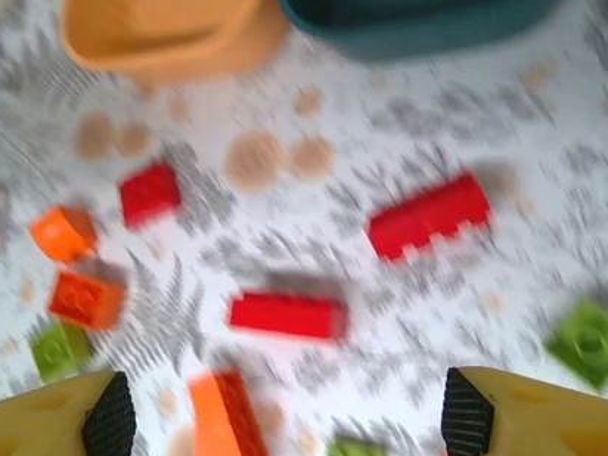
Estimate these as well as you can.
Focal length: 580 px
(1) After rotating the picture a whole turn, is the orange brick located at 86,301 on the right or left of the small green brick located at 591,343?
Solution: Left.
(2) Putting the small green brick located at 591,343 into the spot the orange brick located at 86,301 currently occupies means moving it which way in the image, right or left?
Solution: Left.
